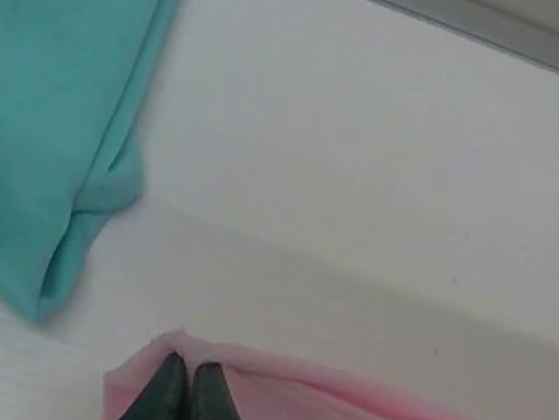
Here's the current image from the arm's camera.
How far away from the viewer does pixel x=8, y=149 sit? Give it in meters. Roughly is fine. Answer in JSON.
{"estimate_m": 0.29}
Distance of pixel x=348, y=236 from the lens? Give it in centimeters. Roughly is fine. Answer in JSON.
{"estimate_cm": 36}
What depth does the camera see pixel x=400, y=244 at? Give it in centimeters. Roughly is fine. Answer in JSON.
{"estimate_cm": 36}
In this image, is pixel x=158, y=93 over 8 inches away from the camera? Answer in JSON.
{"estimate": true}
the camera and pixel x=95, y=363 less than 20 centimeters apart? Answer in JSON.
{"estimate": false}
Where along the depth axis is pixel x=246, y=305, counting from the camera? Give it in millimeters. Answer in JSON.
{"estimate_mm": 329}
